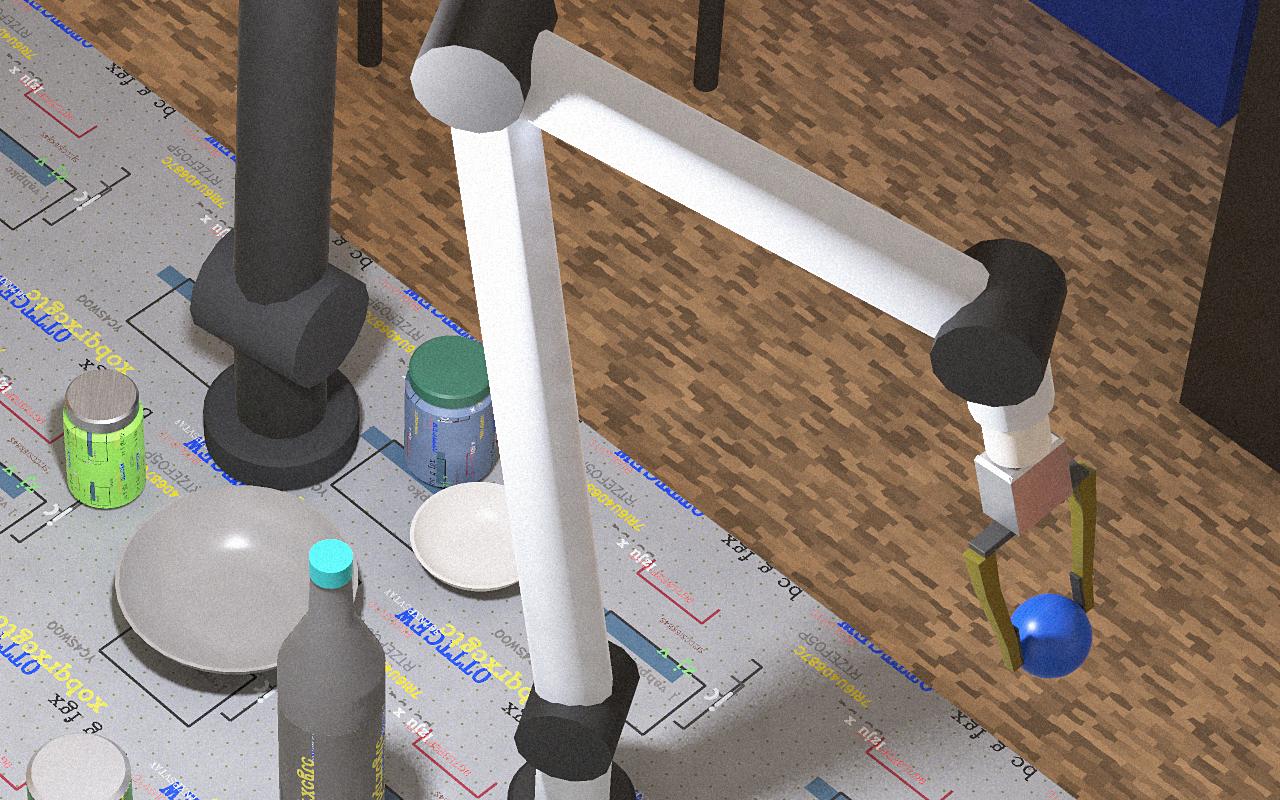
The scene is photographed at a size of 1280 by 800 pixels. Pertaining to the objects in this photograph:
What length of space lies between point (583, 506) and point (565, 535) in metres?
0.02

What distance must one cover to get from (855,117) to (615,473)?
163.7cm

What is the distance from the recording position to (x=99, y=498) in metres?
3.53

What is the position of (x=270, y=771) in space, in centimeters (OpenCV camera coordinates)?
(-27.2, 27.3, 338.3)

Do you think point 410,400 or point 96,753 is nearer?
point 96,753

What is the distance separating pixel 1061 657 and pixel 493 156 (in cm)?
53.3

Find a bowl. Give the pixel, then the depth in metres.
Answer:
(222,575), 3.500 metres

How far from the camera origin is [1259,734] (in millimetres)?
4605

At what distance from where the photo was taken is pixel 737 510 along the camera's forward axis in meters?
4.77

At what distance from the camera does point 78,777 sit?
3.23 meters

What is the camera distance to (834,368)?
16.106ft

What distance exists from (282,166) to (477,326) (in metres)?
1.59

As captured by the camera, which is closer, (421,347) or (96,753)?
(96,753)

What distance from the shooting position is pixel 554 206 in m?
5.05

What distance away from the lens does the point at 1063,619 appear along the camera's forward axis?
119.95 inches

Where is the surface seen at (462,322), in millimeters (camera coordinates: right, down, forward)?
(-190, -83, 4928)

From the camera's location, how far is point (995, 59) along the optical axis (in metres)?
5.24
